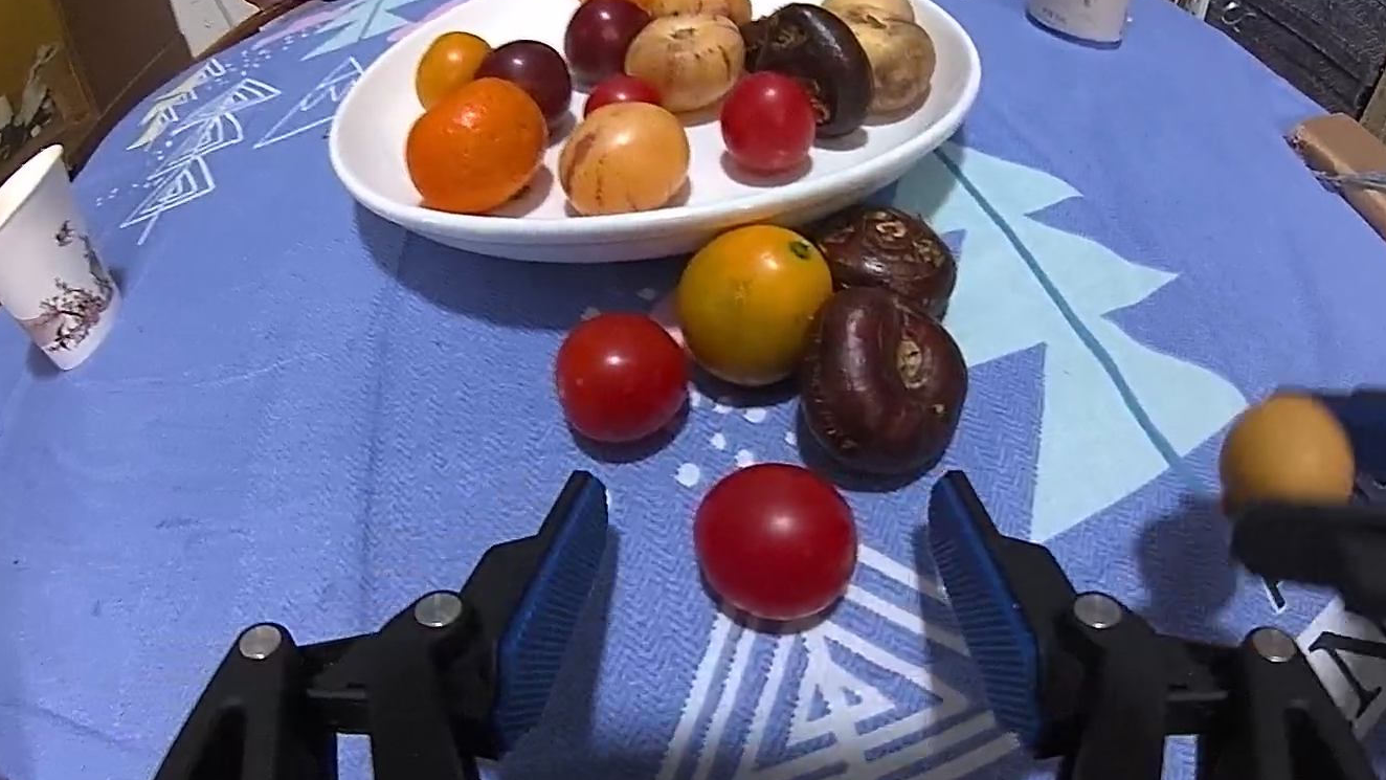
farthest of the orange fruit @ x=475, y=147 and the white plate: the orange fruit
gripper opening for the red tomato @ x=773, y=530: 29 mm
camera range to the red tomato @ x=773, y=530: 110 mm
